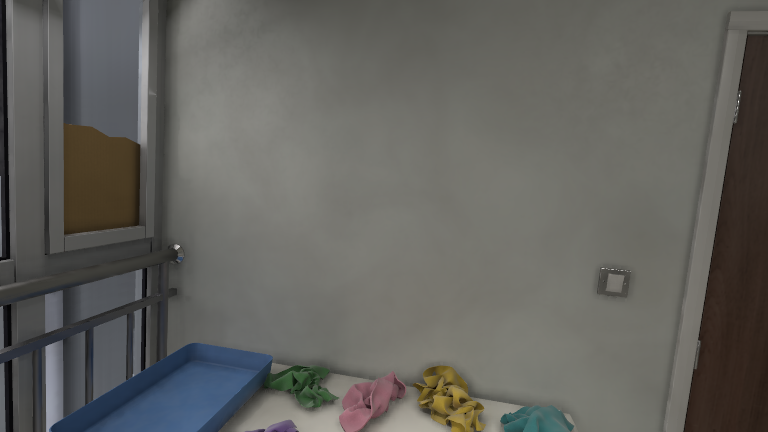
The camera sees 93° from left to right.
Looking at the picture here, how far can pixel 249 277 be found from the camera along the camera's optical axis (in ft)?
4.516

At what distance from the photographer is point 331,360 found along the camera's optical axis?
1.343 m

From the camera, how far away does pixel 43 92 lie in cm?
98.0

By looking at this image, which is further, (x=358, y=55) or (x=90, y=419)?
(x=358, y=55)

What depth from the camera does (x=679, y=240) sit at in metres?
1.110

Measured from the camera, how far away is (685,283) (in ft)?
3.661

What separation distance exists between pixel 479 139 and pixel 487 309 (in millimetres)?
563

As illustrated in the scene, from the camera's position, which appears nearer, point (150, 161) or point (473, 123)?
point (473, 123)

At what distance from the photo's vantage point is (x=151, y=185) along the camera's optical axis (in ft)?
4.402

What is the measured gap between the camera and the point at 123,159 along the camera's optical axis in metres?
1.263

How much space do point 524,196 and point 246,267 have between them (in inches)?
40.06

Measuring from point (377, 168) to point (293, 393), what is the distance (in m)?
0.780

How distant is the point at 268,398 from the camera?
3.773ft

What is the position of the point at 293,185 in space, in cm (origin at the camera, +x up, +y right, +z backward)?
(10.9, -32.4, -131.7)

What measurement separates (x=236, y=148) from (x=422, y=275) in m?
0.814

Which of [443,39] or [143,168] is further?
[143,168]

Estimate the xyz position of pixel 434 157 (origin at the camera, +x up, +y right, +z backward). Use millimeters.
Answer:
(194, 168, -1221)

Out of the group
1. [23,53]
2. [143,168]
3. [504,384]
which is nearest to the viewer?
[23,53]

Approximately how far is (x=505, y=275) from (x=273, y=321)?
852 millimetres

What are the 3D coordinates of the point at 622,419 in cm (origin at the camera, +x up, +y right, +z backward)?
(-65.2, 76.5, -117.9)

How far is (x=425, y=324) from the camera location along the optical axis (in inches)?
50.00

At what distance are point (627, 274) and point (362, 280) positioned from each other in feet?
2.772

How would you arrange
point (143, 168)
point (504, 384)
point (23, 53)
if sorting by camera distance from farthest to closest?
point (143, 168), point (504, 384), point (23, 53)
